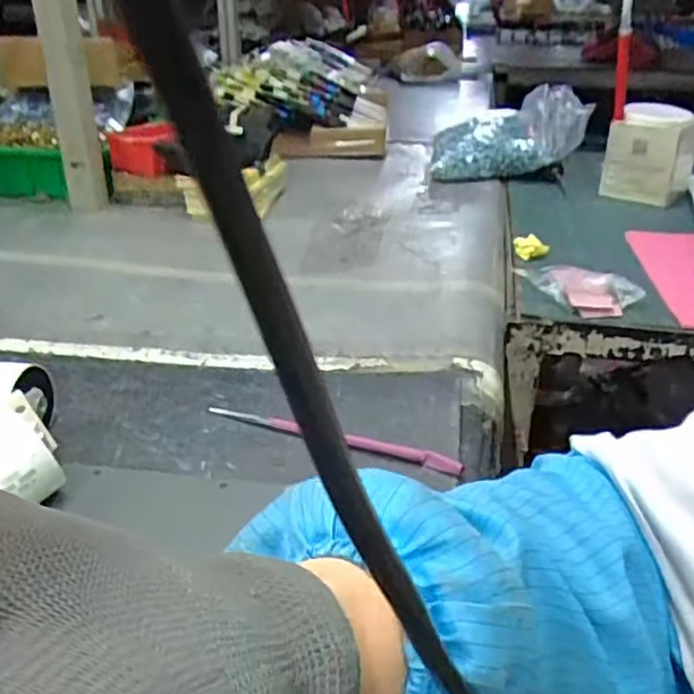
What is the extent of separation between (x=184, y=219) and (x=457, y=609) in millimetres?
948

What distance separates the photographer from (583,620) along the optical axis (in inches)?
8.48

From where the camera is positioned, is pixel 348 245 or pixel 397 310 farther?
pixel 348 245

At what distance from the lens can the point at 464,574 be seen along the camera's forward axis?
0.614 feet

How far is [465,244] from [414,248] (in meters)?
0.065

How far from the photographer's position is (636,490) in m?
0.260

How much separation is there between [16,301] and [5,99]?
74.6cm

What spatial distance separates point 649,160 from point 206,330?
766 mm

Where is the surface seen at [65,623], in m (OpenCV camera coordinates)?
(-0.042, 0.041, 0.104)

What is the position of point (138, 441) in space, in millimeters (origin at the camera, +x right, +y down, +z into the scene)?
(-159, 72, 527)

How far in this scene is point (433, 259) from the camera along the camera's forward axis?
845 millimetres

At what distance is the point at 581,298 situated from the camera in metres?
0.721

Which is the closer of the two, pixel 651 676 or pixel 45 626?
pixel 45 626

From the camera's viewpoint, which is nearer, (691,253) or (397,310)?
(397,310)

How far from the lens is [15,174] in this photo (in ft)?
3.824

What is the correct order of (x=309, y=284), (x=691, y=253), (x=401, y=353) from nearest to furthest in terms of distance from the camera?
(x=401, y=353)
(x=309, y=284)
(x=691, y=253)

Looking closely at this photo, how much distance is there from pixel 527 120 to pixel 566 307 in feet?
2.106

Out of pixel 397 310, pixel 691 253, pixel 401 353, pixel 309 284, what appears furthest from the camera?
pixel 691 253

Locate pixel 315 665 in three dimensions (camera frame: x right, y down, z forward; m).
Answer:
(-0.007, 0.068, 0.147)

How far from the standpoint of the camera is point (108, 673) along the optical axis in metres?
0.099

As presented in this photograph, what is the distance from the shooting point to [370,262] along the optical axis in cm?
85.8

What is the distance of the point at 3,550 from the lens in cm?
11.4

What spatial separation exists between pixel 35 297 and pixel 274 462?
428 millimetres
